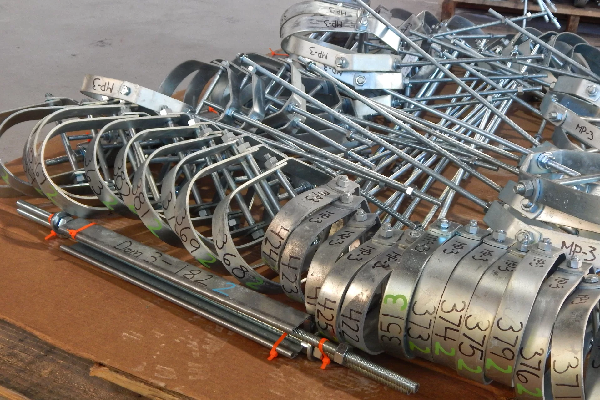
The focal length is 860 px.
Question: Find the distance between the shiny metal band located at 407,287 and the camera. Give it in meters. Tell me briefly.
Answer: It's 1.09 meters away.

